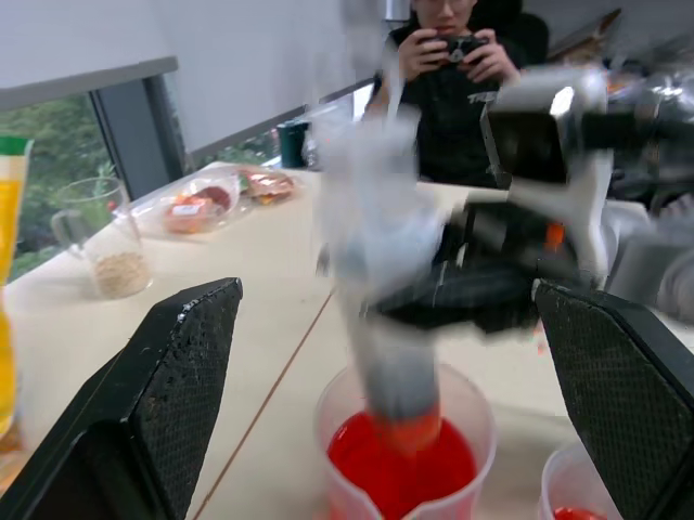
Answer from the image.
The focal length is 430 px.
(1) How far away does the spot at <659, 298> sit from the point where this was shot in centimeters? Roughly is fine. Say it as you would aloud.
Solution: Twenty-three centimetres.
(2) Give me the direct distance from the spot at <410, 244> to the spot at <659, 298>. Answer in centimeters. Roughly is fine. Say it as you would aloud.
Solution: Seventeen centimetres.
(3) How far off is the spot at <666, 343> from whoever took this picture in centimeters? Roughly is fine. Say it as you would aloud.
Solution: Seven centimetres.
